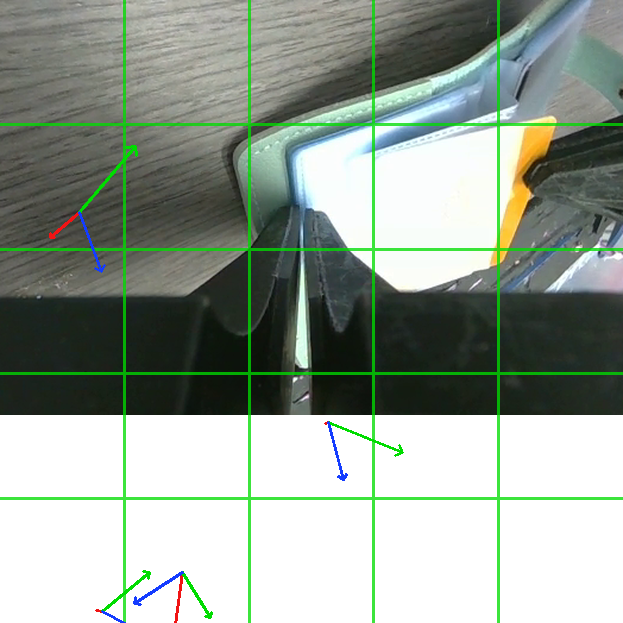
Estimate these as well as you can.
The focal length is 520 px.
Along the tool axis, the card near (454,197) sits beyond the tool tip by 10 millimeters.
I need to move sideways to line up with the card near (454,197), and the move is 49 millimeters right.
